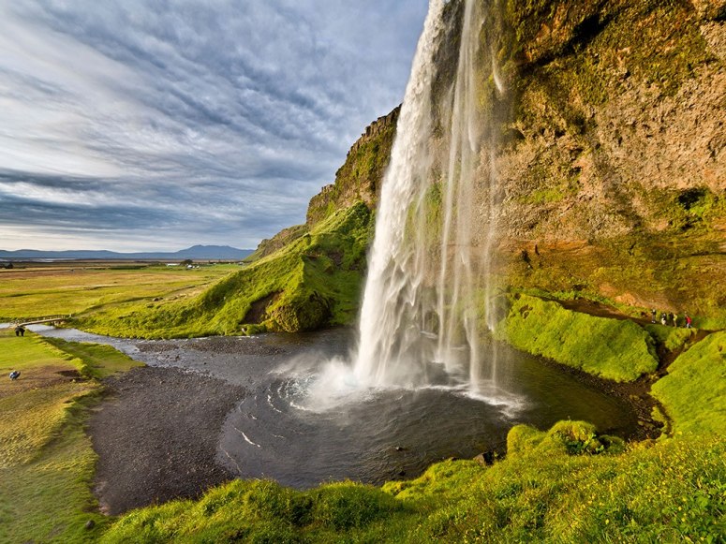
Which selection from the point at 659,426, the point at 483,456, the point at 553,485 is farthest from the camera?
the point at 659,426

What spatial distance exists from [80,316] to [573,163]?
9624 cm

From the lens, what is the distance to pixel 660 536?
18.0 ft

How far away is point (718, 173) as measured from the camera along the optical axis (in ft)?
91.9

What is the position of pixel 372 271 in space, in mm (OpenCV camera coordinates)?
(1507, -151, 53625)

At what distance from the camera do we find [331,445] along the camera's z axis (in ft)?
73.7

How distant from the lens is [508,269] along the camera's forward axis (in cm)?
5159

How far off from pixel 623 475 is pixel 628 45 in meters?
39.3

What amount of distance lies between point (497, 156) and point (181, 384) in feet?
162

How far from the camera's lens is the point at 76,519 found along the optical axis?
15.2m

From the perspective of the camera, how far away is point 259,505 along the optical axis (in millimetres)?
12547

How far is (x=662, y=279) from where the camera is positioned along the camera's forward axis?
36094 millimetres

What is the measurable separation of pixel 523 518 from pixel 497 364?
3072 centimetres

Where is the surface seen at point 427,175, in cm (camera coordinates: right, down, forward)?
(1234, -1841, 6362)

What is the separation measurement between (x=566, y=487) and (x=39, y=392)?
3911 cm

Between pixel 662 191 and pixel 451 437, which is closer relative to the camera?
pixel 451 437

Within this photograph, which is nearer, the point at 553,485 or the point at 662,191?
the point at 553,485

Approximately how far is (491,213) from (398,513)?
45832 millimetres

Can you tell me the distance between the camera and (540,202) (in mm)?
43938

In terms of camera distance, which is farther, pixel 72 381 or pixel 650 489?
pixel 72 381

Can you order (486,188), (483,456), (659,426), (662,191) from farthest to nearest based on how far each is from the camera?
(486,188) → (662,191) → (659,426) → (483,456)

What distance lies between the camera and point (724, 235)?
29.6 meters

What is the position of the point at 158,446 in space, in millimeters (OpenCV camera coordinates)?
(-13964, 11914, 22797)
